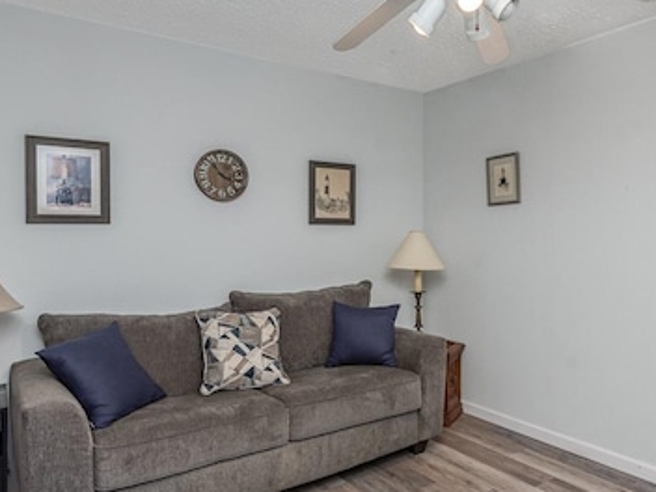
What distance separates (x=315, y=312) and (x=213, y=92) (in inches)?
60.2

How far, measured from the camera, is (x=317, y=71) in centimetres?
411

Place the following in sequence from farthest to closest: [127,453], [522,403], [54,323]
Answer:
[522,403], [54,323], [127,453]

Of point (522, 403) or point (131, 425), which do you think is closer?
point (131, 425)

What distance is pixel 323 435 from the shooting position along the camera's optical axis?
3.04 m

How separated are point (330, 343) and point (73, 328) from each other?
1.40 metres

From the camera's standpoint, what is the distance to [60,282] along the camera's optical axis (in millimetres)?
3331

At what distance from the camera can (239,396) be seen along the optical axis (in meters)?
3.04

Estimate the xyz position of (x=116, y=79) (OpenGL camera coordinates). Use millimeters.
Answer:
(-1161, 949, -3439)

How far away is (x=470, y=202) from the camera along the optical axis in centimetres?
409

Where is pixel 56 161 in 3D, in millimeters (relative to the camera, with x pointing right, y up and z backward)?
(-1398, 457, -3299)

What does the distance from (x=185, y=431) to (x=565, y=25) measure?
2816 millimetres

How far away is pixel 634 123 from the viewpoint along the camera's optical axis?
289cm

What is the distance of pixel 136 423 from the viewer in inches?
105

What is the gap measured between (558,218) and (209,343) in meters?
2.16

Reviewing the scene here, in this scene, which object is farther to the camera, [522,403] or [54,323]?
[522,403]

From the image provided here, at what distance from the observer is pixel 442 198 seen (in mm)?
4392

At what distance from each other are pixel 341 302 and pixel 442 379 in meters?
0.84

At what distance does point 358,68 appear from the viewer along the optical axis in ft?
13.0

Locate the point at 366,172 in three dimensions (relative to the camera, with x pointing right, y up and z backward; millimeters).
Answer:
(311, 567, -4353)

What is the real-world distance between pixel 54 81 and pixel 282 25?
1.23 metres

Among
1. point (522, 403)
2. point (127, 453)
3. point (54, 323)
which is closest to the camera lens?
point (127, 453)

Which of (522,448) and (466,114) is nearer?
(522,448)
